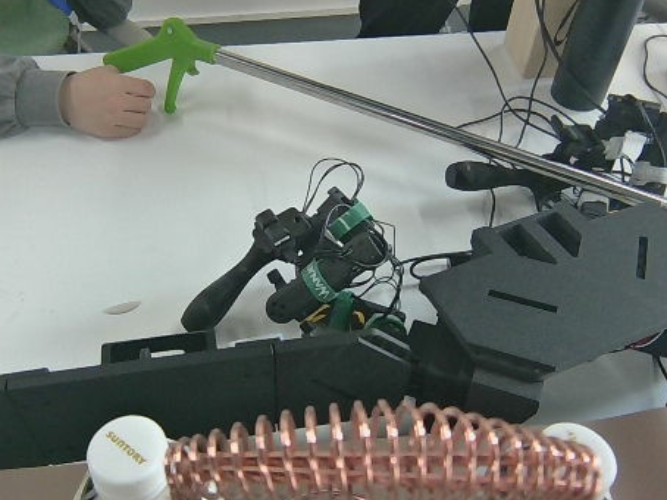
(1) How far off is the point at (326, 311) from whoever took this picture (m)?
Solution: I'd say 0.629 meters.
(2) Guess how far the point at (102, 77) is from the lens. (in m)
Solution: I'd say 0.854 meters.
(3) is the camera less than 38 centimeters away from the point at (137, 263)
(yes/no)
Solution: no
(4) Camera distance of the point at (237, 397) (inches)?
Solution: About 20.2 inches.
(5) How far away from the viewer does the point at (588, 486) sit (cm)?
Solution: Depth: 15.5 centimeters.
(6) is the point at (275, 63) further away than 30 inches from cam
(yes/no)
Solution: yes
